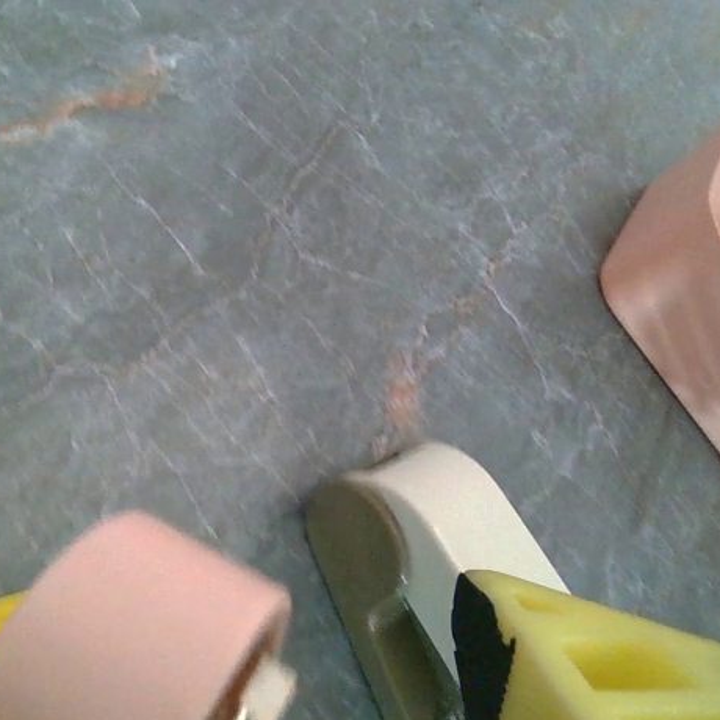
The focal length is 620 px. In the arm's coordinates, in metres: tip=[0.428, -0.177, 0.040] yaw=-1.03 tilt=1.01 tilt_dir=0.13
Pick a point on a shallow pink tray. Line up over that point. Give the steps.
Shallow pink tray: pixel (692, 277)
Going straight down, the gripper lands at: (211, 615)
Offset right in the image ≈ 0.152 m
Offset up in the image ≈ 0.105 m
Image right, in the arm's axes = (cos(yaw), sin(yaw)) = (cos(-1.03), sin(-1.03)) = (0.515, -0.857)
Image up, in the arm's axes = (-sin(yaw), cos(yaw)) = (0.857, 0.515)
Move = offset right × image right + offset up × image up = 0.152 × (0.515, -0.857) + 0.105 × (0.857, 0.515) = (0.168, -0.076) m
New position = tip + move = (0.428, -0.177) + (0.168, -0.076) = (0.596, -0.253) m
Length of the move = √(0.168² + (-0.076)²) = 0.184 m
Lined up before the move (within 0.02 m)? 0.184 ≥ 0.02, so no
